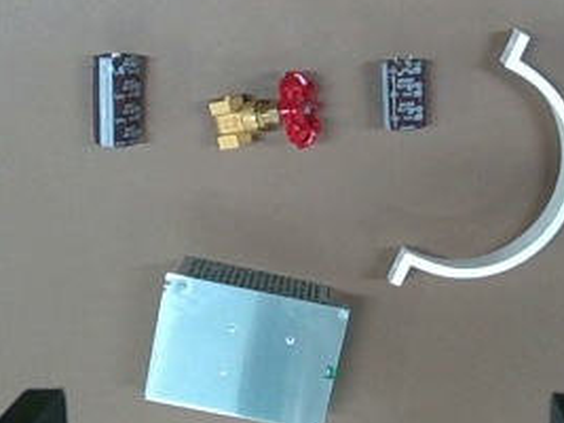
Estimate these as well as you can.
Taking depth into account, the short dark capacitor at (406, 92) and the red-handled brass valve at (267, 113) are 9.5 cm apart.
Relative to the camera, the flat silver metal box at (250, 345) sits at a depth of 59.0 cm.
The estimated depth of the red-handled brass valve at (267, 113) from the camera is 55.6 cm.
